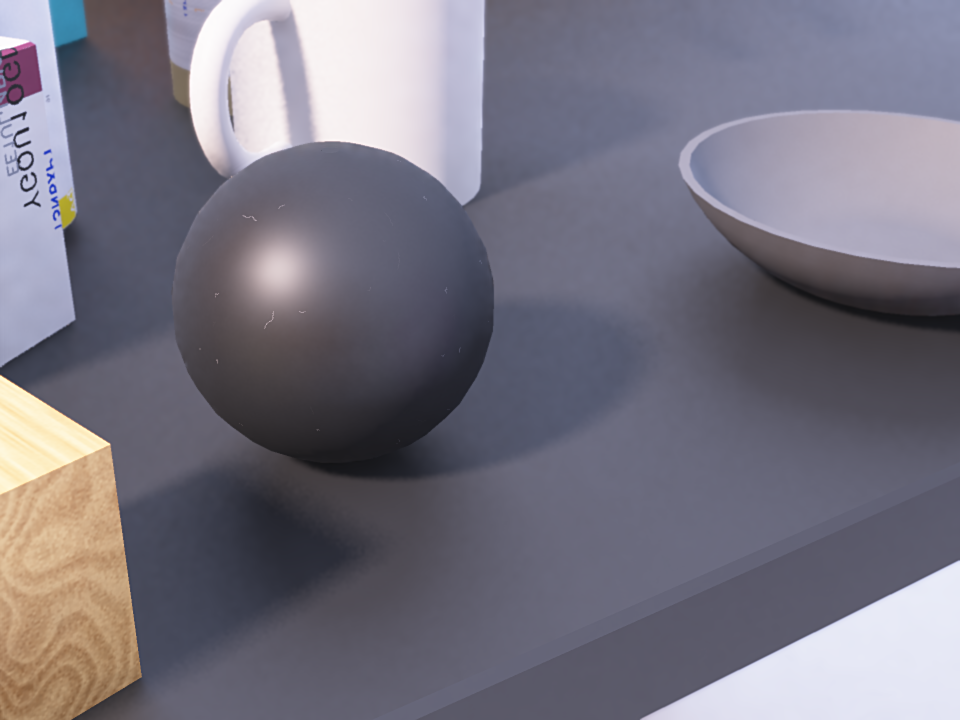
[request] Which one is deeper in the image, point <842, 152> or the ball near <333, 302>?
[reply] point <842, 152>
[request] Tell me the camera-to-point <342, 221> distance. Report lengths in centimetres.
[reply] 24.0 cm
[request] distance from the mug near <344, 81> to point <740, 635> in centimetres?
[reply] 19.9 cm
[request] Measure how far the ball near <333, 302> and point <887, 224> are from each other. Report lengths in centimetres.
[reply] 22.0 cm
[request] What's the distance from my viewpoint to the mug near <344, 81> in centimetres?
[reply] 37.2 cm
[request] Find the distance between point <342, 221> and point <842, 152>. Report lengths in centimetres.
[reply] 22.4 cm
